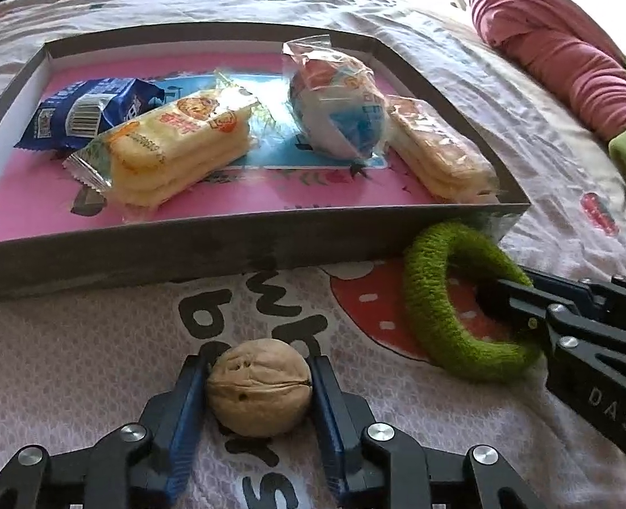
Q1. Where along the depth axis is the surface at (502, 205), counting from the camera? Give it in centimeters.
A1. 16.3 centimeters

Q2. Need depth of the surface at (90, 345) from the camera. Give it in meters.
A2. 0.107 meters

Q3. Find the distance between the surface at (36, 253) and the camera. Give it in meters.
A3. 0.096 meters

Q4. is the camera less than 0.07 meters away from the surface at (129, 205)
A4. no

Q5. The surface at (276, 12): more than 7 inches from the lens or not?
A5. yes

